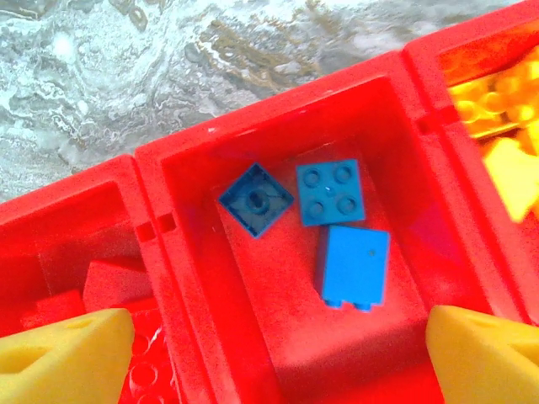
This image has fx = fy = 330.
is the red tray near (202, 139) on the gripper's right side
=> No.
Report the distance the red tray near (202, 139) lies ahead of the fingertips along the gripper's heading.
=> 2.6 in.
